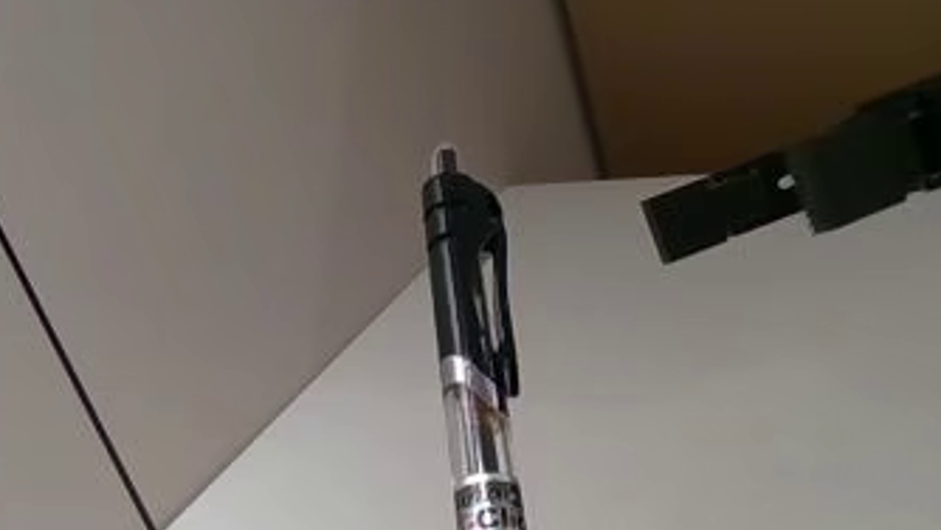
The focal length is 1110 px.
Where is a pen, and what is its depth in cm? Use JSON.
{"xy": [466, 229], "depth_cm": 21.5}
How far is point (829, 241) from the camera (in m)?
0.703
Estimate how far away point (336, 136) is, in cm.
73.6
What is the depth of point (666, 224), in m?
0.293
